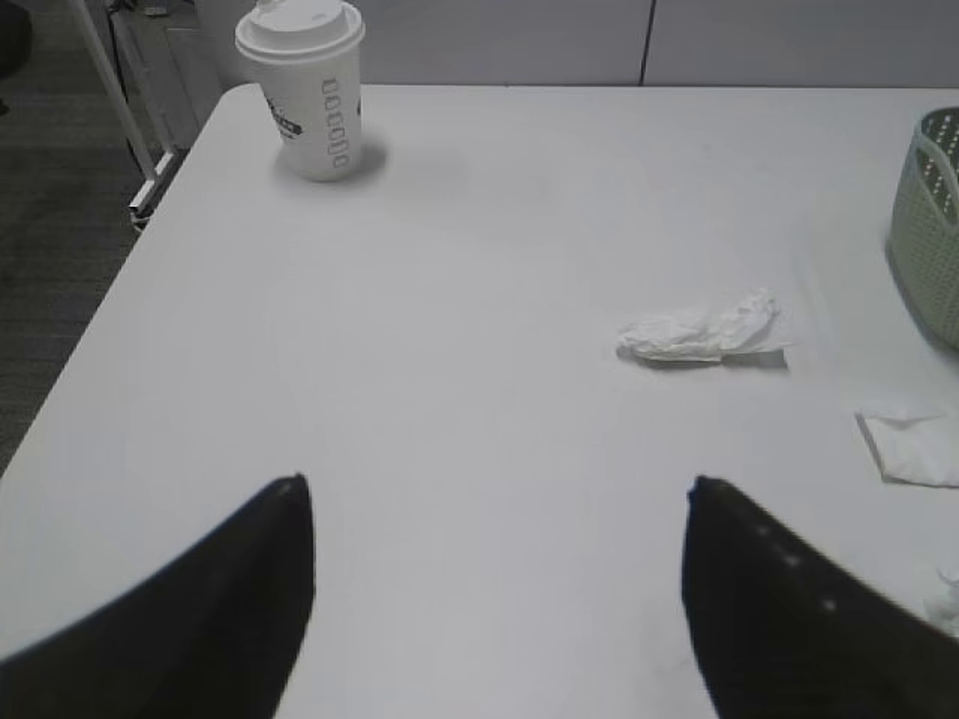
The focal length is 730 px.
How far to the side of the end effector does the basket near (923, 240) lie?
Right: 25.1 centimeters
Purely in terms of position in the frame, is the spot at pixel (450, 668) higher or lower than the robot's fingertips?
Lower
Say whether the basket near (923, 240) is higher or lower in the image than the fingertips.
Higher
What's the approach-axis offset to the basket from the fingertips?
32.3 centimeters
